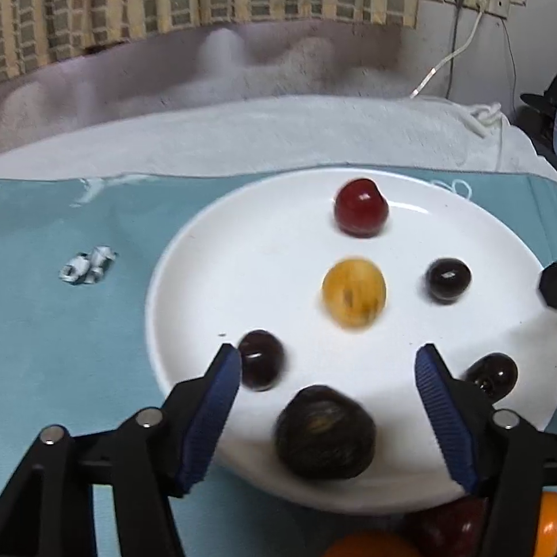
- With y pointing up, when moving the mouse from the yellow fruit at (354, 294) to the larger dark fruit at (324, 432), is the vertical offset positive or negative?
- Negative
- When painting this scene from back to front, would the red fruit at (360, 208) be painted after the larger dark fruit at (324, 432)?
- No
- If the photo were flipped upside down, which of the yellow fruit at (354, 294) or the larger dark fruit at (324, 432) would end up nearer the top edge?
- The larger dark fruit
